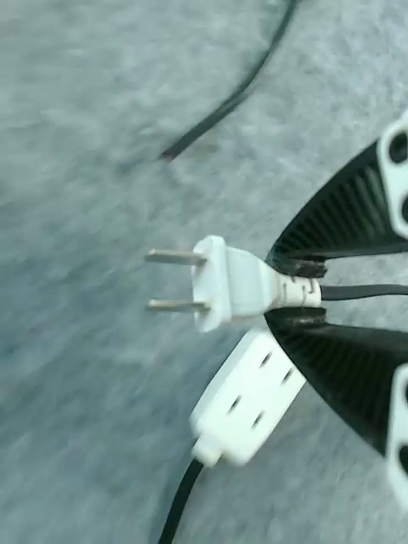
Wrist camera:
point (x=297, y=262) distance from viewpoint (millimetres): 116
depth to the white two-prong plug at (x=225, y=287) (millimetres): 109
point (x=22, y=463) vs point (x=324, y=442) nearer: point (x=22, y=463)
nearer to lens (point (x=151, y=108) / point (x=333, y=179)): point (x=333, y=179)
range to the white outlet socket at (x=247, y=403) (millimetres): 158
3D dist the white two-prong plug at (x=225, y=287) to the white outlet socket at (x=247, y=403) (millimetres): 72
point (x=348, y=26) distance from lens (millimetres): 209
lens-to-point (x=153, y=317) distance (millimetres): 172
